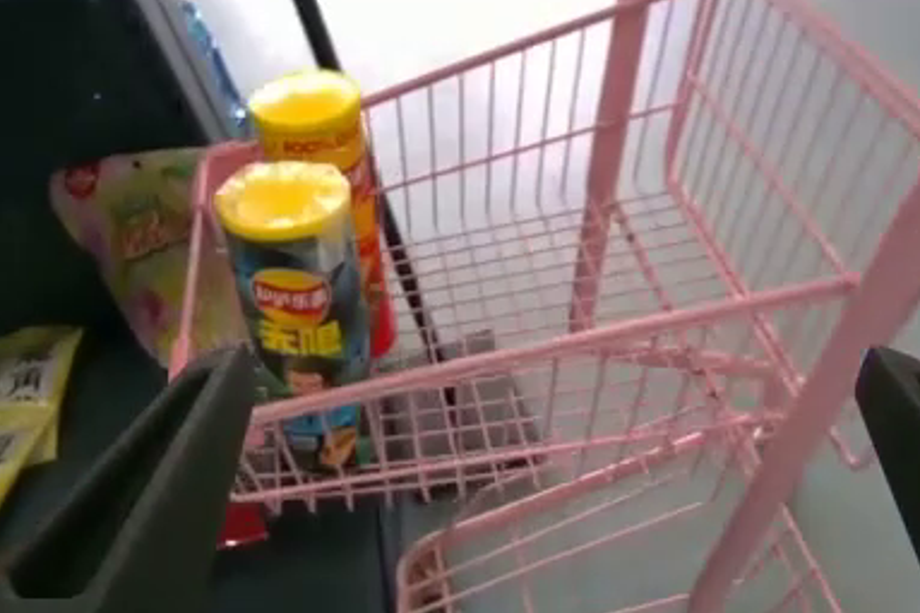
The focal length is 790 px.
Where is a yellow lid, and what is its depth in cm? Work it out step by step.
Pixel: (279, 203)
Endpoints: (214, 201), (349, 201)
Span in the image = 349 - 214 = 135 px
Real span ~ 6.9 cm
Distance from the camera = focal length * real span / span in the image = 790 * 6.9 / 135 = 40.4 cm
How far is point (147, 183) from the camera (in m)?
0.704
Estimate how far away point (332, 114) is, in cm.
47.1
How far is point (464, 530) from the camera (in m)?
1.101
